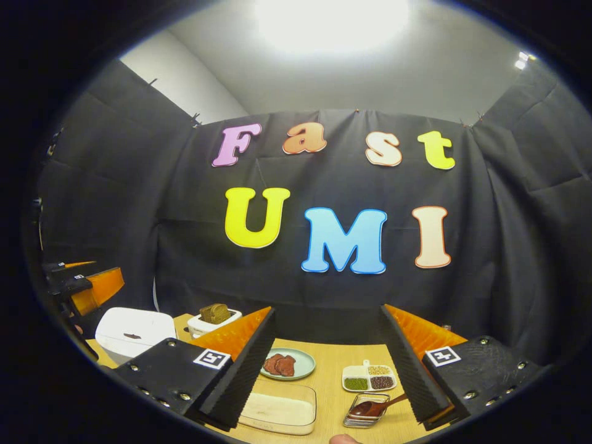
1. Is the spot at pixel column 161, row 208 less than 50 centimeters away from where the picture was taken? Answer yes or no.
No.
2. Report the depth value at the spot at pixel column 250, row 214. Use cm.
87.5
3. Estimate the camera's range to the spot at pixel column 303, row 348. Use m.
0.603
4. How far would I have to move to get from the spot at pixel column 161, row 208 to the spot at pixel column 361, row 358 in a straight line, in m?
1.284
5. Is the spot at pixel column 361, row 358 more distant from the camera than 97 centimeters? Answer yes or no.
No.
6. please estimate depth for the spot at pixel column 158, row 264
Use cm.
89.6
